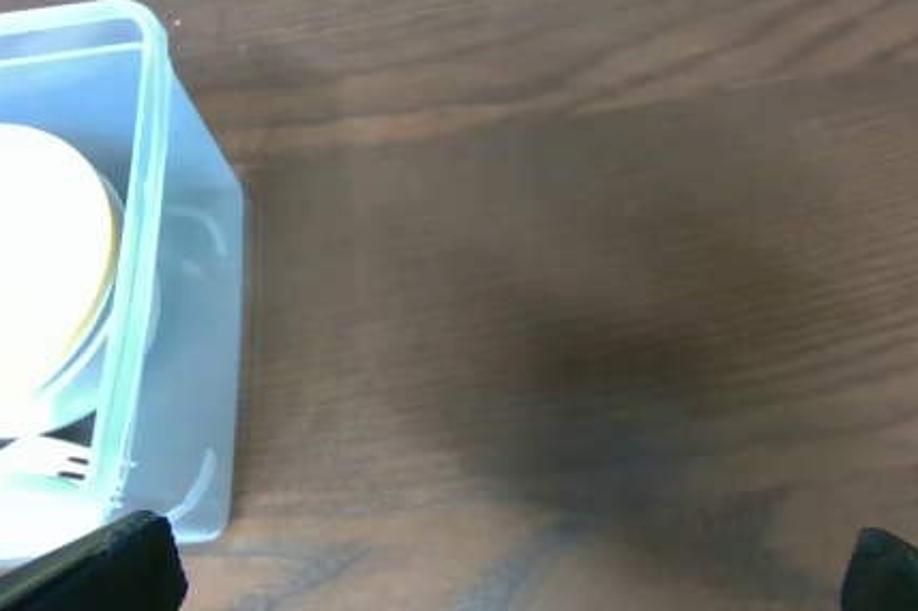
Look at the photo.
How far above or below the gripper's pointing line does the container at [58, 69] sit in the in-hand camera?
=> up: 5.2 cm
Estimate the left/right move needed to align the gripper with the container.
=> left: 16.2 cm
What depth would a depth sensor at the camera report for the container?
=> 25.1 cm
